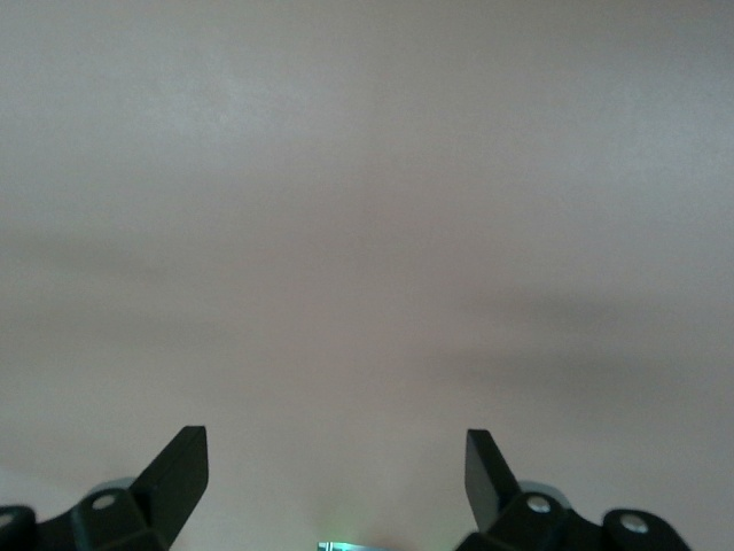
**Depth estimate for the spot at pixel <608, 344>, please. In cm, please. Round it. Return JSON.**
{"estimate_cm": 57}

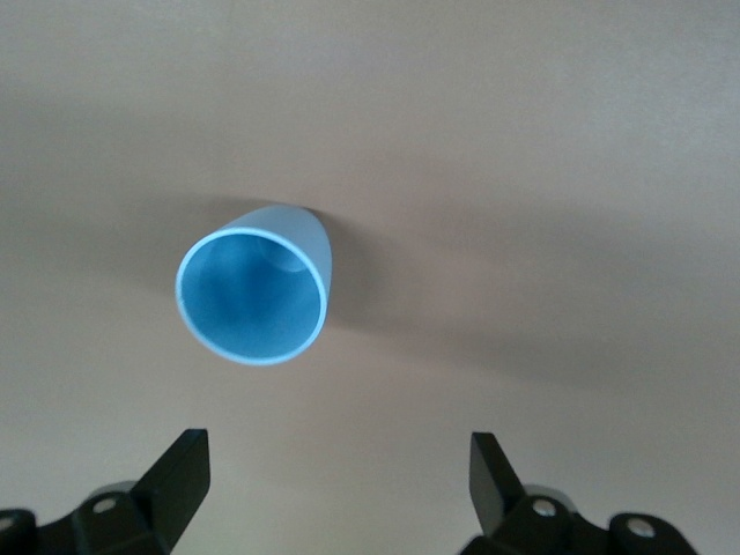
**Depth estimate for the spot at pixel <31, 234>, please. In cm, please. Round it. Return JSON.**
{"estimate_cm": 33}

